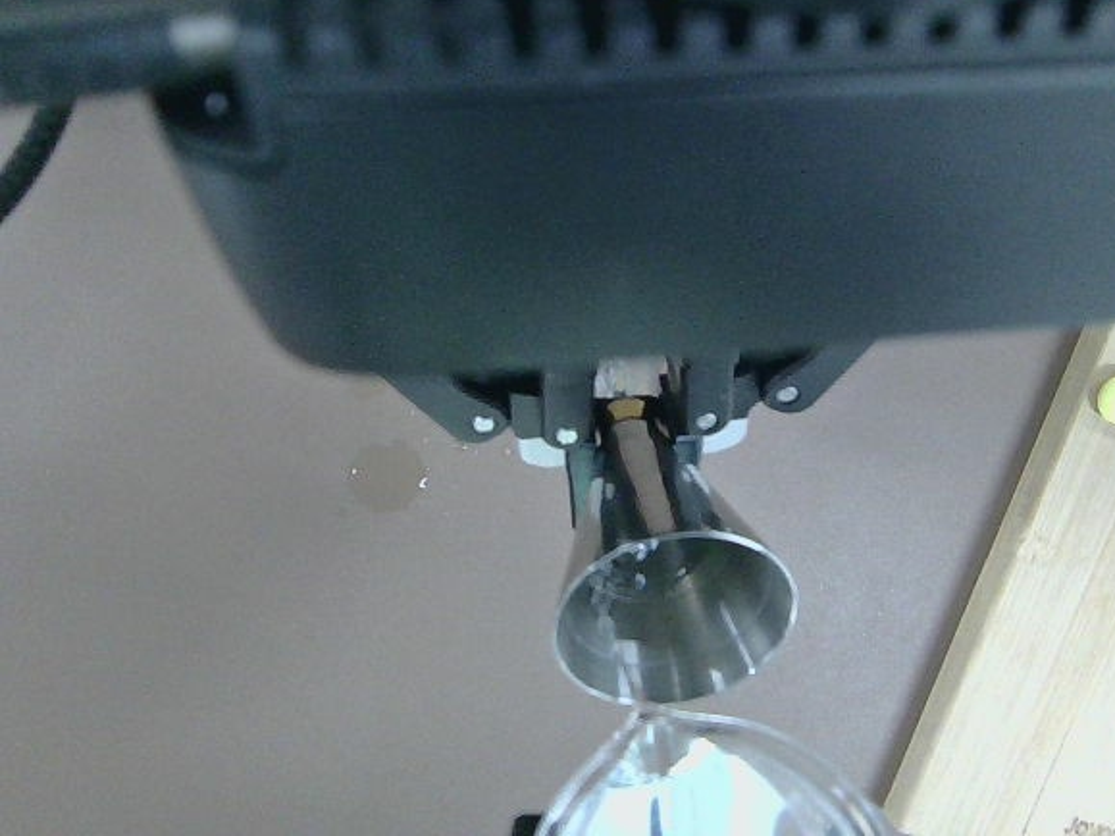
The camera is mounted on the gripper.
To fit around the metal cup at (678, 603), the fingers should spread 47 millimetres.
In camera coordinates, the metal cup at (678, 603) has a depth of 205 millimetres.
